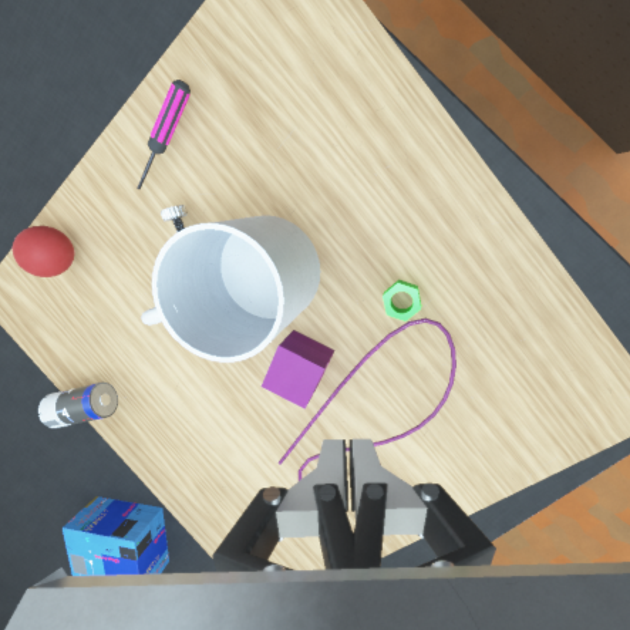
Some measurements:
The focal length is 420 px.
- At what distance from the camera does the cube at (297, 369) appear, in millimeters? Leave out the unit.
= 313
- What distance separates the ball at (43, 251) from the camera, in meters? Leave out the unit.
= 0.343
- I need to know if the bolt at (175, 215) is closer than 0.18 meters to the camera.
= no
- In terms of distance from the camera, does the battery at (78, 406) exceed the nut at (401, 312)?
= yes
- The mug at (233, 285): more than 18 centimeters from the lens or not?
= yes
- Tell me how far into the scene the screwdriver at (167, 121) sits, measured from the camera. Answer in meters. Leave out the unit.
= 0.312
